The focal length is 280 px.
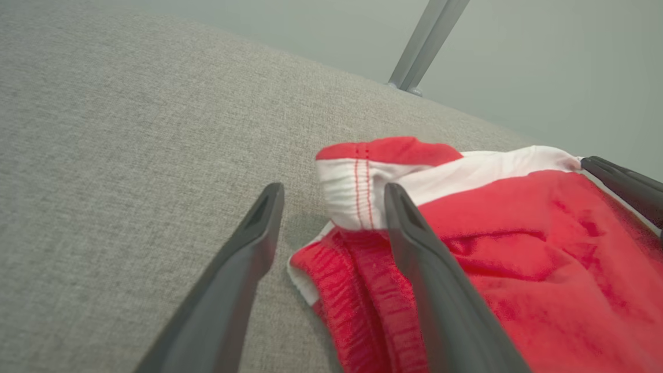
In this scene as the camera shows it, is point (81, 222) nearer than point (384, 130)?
Yes

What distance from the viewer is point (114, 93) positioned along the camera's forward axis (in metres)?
0.15

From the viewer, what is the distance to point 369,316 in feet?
0.36

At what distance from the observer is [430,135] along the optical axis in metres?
0.23

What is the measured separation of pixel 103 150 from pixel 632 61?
887mm

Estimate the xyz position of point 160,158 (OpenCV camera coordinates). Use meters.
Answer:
(-0.082, -0.014, 0.133)

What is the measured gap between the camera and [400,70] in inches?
23.20

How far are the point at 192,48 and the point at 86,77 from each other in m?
0.08

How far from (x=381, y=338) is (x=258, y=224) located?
0.210ft

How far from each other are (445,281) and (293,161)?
0.11 meters

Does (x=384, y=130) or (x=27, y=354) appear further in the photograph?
(x=384, y=130)

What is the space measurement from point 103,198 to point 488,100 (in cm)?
72.7

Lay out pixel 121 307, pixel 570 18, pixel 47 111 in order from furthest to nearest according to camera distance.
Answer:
pixel 570 18
pixel 47 111
pixel 121 307

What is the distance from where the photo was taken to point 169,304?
0.319ft

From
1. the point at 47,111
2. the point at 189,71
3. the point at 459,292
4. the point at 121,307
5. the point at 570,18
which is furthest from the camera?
the point at 570,18

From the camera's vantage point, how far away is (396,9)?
0.50 metres

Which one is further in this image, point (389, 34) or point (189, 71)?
point (389, 34)

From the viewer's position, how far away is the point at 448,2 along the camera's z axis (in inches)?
19.62

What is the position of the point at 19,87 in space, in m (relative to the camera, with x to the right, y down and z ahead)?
(-0.163, -0.051, 0.133)

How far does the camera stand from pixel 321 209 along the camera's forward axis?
0.472 feet

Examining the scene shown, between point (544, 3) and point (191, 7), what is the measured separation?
654 mm

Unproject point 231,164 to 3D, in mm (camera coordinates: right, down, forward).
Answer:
(-51, -12, 144)

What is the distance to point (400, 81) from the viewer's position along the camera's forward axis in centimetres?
60.6
